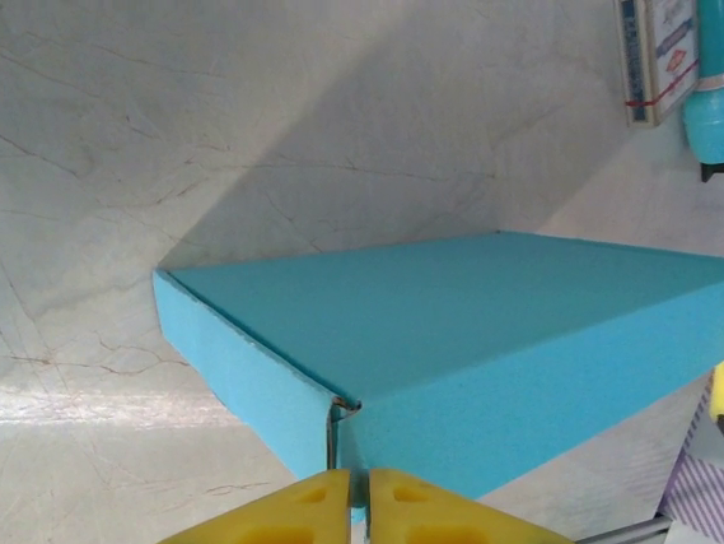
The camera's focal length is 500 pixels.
Where is the white label @ (x=661, y=60) left-right relative to the gripper fingers, and how far? 0.185 m to the right
Tell me whether the jaws would still fall short of the white label @ (x=661, y=60) once pushed 0.5 m along their axis. no
